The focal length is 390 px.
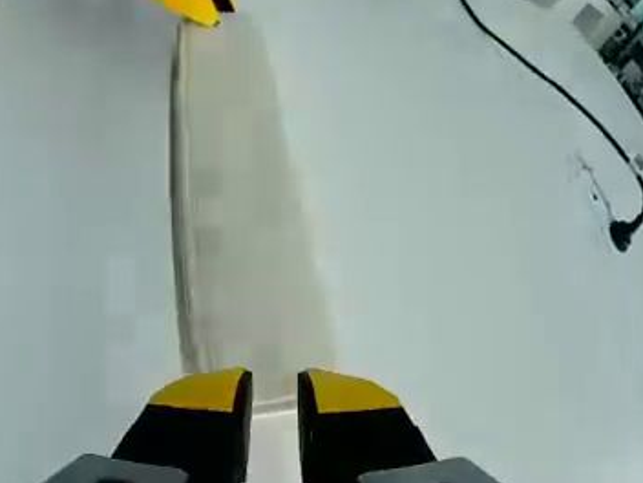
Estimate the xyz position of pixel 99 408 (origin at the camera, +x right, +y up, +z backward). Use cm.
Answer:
(-9.4, -7.7, -13.7)

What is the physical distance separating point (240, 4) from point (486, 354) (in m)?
0.33

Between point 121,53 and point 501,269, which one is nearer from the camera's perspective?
point 121,53

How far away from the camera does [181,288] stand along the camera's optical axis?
0.557 ft

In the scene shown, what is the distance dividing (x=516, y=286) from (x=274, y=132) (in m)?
0.20

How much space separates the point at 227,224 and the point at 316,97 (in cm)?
12.8

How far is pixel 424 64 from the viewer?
1.085 feet

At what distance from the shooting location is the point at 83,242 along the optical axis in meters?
0.16

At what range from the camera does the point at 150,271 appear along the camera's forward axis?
170 millimetres

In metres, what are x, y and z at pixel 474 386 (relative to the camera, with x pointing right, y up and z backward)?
(0.093, -0.089, -0.209)

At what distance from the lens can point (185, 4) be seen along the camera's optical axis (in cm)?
19.1

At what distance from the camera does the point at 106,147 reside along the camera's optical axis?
0.18m

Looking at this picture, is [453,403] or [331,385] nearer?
[331,385]

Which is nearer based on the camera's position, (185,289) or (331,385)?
(331,385)

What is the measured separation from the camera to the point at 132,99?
203mm

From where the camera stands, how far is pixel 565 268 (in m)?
0.29

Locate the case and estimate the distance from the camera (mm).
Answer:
(245, 198), 187 mm

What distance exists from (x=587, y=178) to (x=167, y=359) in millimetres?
454
